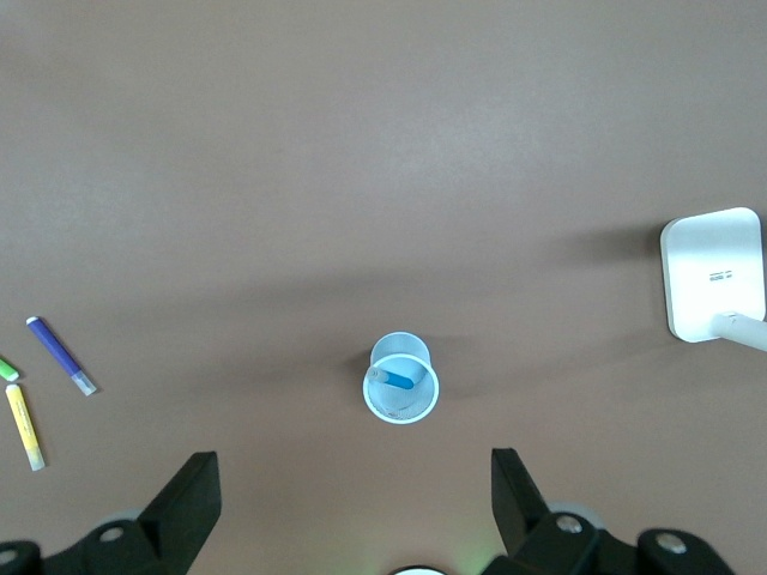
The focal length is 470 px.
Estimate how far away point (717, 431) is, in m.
0.654
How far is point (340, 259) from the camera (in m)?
0.620
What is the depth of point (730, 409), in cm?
64.7
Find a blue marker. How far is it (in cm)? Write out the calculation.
Location: (36, 324)
Opposite edges: (31, 318), (92, 393)
Size in the image = √((92 - 31)² + (393 - 318)²) = 97 px
Physical size ≈ 13.2 cm
Depth = focal length · physical size / size in the image = 470 · 13.2 / 97 = 64.0 cm
